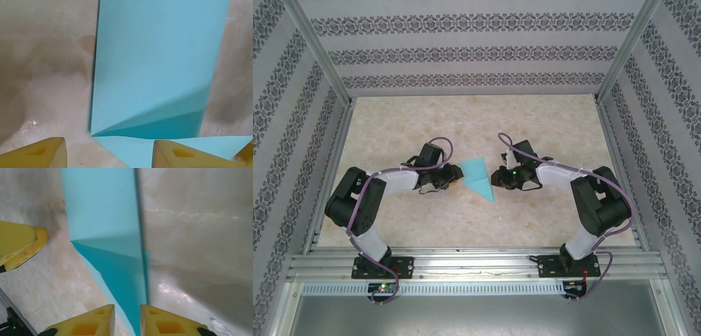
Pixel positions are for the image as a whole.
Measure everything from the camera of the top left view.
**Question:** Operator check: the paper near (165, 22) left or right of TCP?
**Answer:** right

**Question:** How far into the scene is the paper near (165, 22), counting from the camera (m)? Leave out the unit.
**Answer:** 0.137

